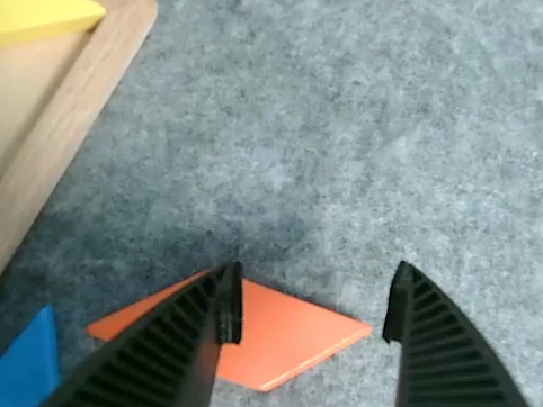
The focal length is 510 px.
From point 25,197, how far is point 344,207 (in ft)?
0.288

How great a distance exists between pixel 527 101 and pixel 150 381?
157 millimetres

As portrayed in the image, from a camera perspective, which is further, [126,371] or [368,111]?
[368,111]

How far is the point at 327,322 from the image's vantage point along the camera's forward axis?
142 mm

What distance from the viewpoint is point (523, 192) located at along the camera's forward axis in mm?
171

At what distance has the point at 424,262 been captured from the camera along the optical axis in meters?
0.159

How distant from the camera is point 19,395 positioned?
0.120 metres

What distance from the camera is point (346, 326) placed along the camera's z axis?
0.143m

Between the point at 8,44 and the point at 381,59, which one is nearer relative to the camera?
the point at 8,44

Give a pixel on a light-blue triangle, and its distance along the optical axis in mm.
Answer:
(10, 379), 120 mm

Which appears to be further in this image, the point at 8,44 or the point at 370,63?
the point at 370,63

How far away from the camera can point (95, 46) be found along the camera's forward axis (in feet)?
0.441

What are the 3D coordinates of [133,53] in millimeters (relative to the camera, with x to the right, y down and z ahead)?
(-38, -41, 138)

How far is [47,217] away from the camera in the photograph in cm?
13.5

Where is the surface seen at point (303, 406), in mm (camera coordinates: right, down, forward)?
(9, 56, 144)

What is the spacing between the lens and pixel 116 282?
0.448ft

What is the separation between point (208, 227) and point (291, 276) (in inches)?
1.09
